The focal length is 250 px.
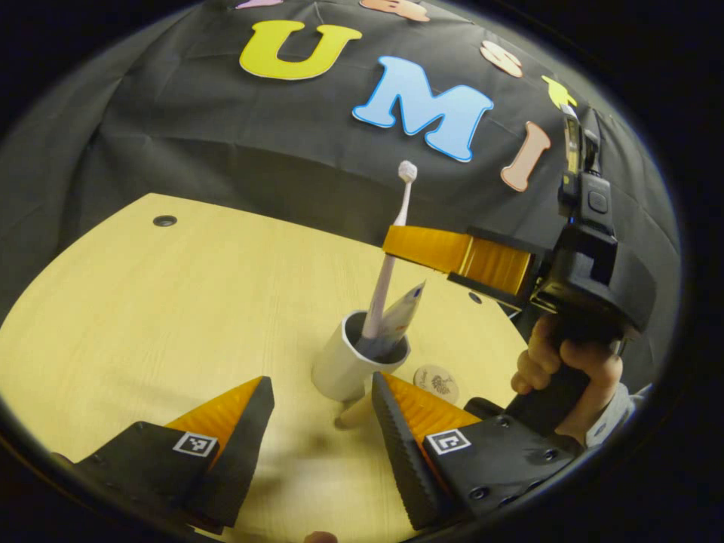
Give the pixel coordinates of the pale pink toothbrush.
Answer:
[390, 264]

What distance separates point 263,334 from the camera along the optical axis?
32.3 cm

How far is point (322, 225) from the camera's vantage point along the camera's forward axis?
70.3 centimetres

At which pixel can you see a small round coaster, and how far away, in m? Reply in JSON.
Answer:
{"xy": [436, 382], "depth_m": 0.383}

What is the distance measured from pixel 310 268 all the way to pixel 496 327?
61.1 cm

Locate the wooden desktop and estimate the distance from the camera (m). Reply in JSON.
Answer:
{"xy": [157, 317], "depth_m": 0.244}

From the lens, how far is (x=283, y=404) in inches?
9.66

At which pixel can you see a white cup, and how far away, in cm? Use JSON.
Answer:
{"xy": [343, 366], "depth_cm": 24.1}

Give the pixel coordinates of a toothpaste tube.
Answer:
(404,311)

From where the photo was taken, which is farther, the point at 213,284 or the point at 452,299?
the point at 452,299

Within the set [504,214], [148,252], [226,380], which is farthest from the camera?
[504,214]

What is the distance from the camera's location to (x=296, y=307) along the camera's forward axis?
15.80 inches

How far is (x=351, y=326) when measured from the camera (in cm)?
27.4

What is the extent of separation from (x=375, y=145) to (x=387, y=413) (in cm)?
66.8

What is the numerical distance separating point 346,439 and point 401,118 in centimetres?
78.8

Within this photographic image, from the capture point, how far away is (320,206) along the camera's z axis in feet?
2.182

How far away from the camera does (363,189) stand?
0.656 meters

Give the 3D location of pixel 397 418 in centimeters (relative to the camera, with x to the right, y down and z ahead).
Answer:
(2.0, 7.6, 9.2)

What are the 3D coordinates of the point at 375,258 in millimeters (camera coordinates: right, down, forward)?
(39, -43, 700)

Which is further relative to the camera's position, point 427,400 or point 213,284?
point 213,284

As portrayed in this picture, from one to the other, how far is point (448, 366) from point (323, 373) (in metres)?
0.293

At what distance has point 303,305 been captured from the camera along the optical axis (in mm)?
415
